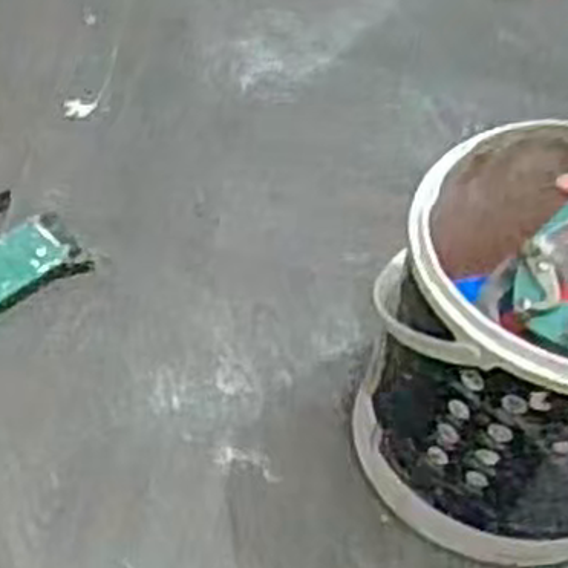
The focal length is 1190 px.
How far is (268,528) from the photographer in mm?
706

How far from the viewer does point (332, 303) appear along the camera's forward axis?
2.696ft

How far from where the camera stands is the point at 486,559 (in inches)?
27.89

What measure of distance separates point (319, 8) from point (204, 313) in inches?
14.50

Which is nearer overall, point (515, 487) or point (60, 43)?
point (515, 487)

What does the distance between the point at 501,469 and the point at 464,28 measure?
0.480 metres

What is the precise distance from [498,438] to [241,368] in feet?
0.669

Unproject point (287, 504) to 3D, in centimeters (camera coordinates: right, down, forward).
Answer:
(0.2, 13.3, 71.8)

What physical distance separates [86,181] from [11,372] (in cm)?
17.7

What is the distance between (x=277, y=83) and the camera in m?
0.960

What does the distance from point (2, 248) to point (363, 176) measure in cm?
28.3

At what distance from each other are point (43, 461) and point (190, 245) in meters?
0.202

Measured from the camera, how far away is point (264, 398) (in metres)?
0.763

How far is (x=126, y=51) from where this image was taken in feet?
3.125

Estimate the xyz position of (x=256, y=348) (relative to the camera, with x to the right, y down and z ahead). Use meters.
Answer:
(-0.018, 0.043, 0.787)

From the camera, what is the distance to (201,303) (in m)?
0.805

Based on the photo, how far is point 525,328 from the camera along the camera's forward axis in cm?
64.8

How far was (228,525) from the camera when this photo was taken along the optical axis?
0.702m

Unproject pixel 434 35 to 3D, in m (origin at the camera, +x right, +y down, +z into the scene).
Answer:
(0.121, -0.202, 1.008)
